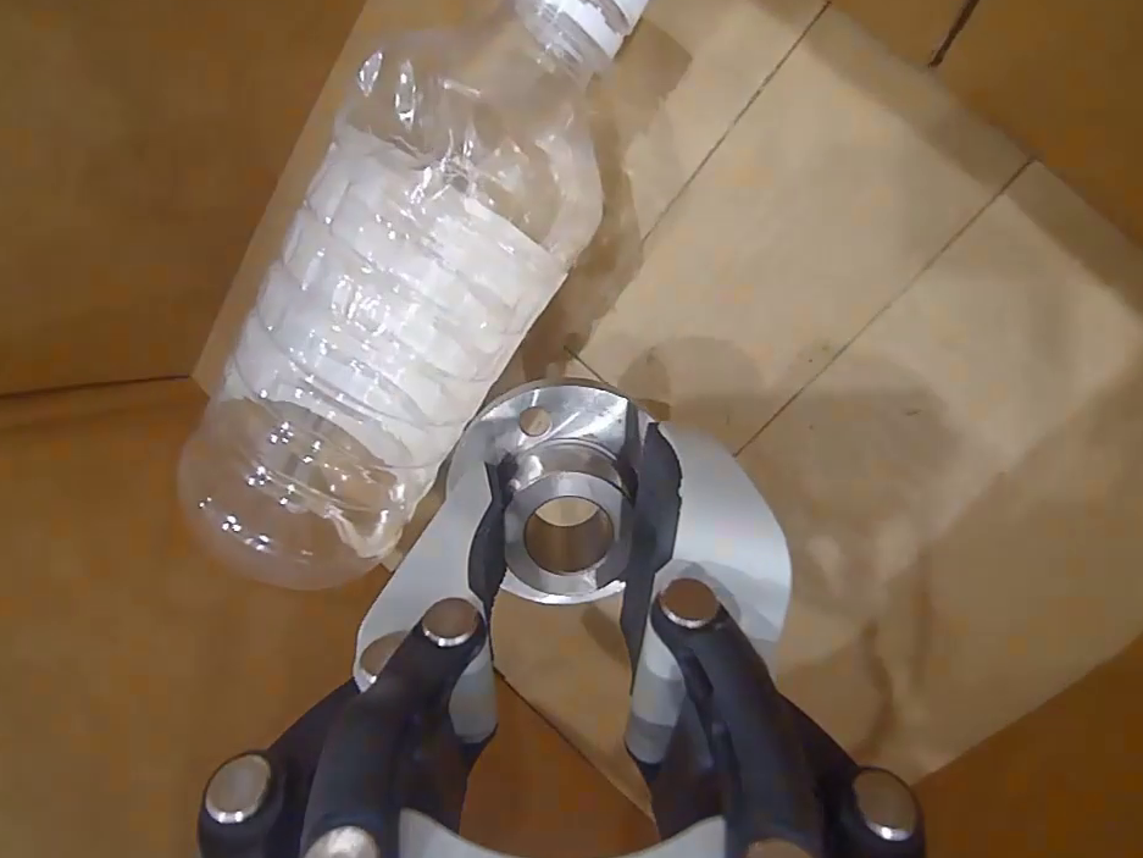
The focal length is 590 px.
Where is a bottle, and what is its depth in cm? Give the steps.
Pixel: (403, 258)
Edge pixels: (310, 185), (554, 295)
Size in pixels = √((554 − 310)² + (295 − 185)²) = 268 px
Real size ≈ 6.7 cm
Distance = focal length × real size ÷ size in pixels = 590 × 6.7 ÷ 268 = 14.8 cm
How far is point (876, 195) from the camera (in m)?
0.14
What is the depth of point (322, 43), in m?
0.17
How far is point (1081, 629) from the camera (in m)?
0.15
